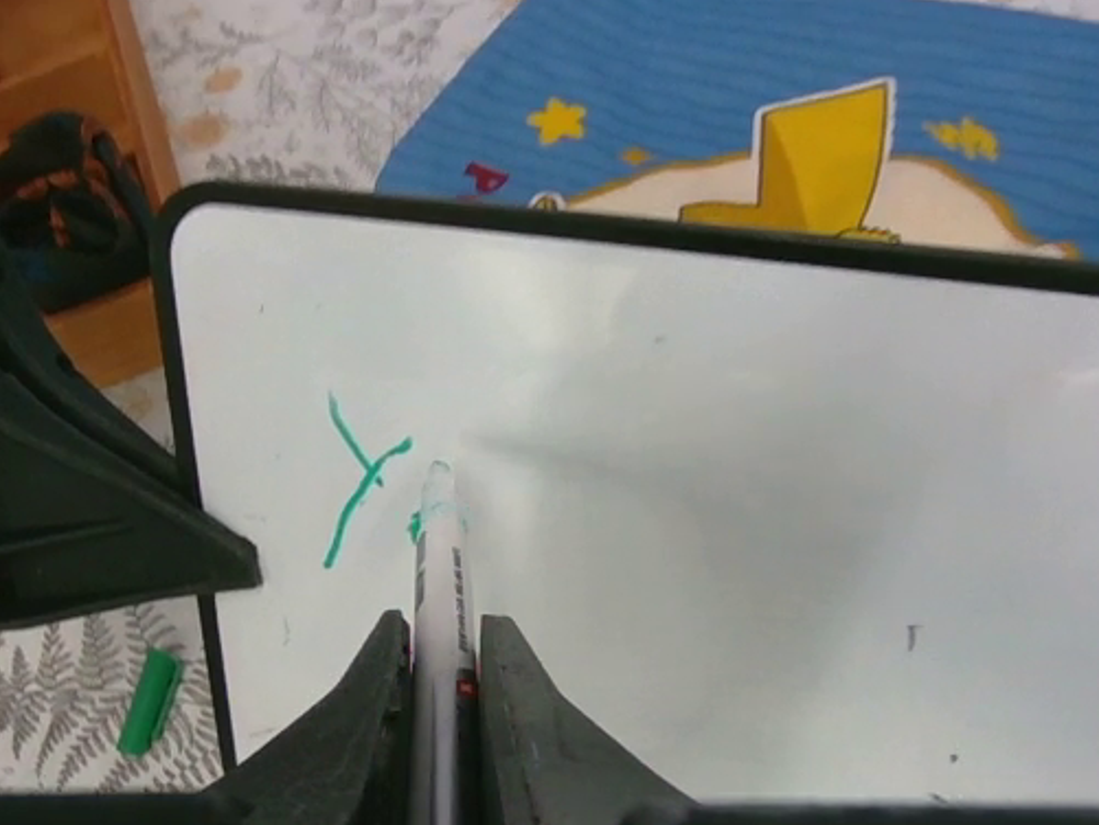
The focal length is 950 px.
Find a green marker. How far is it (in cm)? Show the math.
Location: (154, 696)
Endpoints: (134, 755), (168, 653)
Size in the image = sqrt((168 - 134)^2 + (755 - 653)^2) = 108 px
True size: about 4.1 cm
Depth = focal length * true size / size in the image = 950 * 4.1 / 108 = 36.1 cm
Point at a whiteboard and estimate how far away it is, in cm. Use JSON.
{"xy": [922, 534], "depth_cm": 21.0}
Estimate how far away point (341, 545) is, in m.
0.256
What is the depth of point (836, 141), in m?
0.421
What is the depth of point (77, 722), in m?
0.379
